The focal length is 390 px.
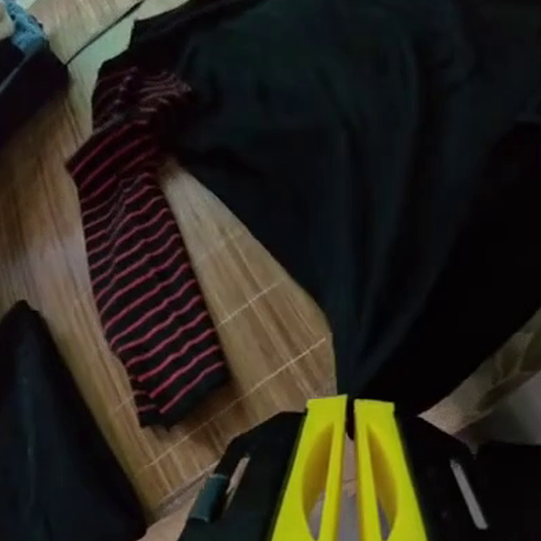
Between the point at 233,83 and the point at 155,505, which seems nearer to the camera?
the point at 155,505

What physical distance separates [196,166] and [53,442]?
15.12 inches

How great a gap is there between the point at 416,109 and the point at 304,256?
0.708 ft

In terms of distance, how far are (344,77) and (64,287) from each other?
0.477m

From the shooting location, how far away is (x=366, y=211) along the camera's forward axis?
40.9 cm

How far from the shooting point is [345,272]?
387 mm

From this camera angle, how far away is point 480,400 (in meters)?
0.399

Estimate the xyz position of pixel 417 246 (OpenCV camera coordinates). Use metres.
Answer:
(0.140, -0.029, 0.370)

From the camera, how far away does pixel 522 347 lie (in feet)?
1.217

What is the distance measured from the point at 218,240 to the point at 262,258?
6.5 centimetres

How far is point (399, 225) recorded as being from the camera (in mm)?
381

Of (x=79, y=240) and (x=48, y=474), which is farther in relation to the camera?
(x=79, y=240)

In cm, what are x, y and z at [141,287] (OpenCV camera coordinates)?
(-15.7, 1.4, 47.9)

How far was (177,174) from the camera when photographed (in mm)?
545

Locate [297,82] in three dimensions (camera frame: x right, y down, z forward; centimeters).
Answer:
(2.7, -25.9, 52.4)

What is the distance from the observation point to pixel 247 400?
398 millimetres

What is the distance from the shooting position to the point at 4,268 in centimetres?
64.9

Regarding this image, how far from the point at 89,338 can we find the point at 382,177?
41.9 centimetres

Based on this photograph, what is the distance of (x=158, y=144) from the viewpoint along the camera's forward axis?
1.824 feet

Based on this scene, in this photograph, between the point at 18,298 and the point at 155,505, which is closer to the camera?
the point at 155,505

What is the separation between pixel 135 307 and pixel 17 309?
199 mm
